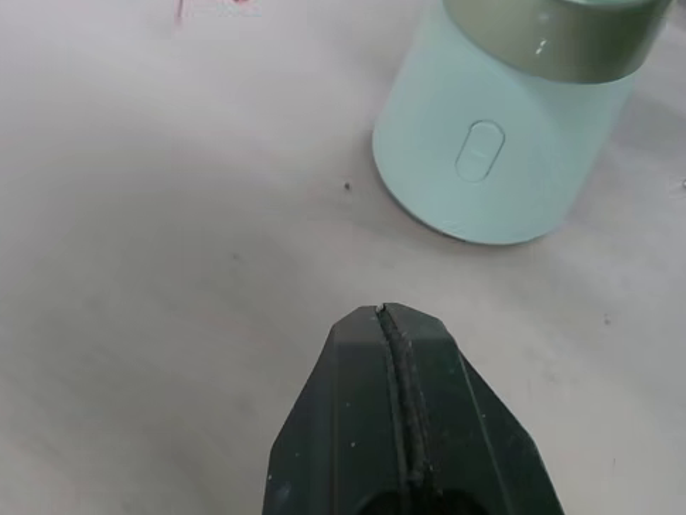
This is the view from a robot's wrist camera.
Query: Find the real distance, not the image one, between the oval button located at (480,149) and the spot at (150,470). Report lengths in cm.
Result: 12.9 centimetres.
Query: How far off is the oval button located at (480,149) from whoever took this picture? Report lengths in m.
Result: 0.173 metres.
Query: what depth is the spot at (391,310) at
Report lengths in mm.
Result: 85 millimetres.
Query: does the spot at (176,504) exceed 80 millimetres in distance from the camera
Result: Yes.
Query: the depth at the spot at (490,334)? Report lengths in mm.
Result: 175 millimetres.
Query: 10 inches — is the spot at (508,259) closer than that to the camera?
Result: Yes.
